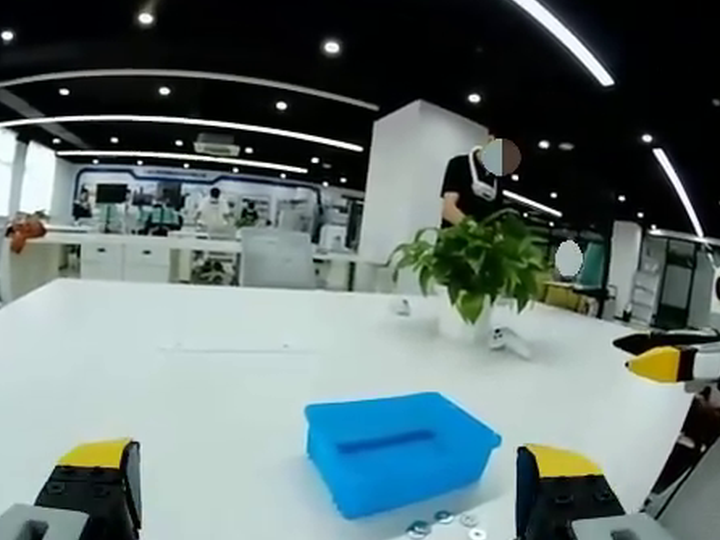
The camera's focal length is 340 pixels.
What distance is the spot at (x=100, y=91) from the camera at? Roughly is fine. Answer in a sentence. -> Measured from the camera, the spot at (x=100, y=91) is 10 ft away.
What's the depth of the spot at (x=63, y=213) in this frame? Roughly is fine. Answer in a sentence. -> The distance from the camera to the spot at (x=63, y=213) is 15 ft.
Work out how much farther the spot at (x=236, y=220) lies from the camera than the spot at (x=260, y=531) does. Roughly is fine. Answer in a sentence. -> With the spot at (x=260, y=531) set to zero depth, the spot at (x=236, y=220) sits at 16 ft.
Say the depth of the spot at (x=380, y=105). Roughly is fine. Answer in a sentence. -> The spot at (x=380, y=105) lies at roughly 12 ft from the camera.
camera to the spot at (x=313, y=144) distance pls
Roughly is fine. Answer in a sentence. -> The spot at (x=313, y=144) lies at roughly 17 ft from the camera.
How far is the spot at (x=162, y=223) from where the picture was taken? Roughly is fine. Answer in a sentence. -> From the lens, the spot at (x=162, y=223) is about 15 ft away.
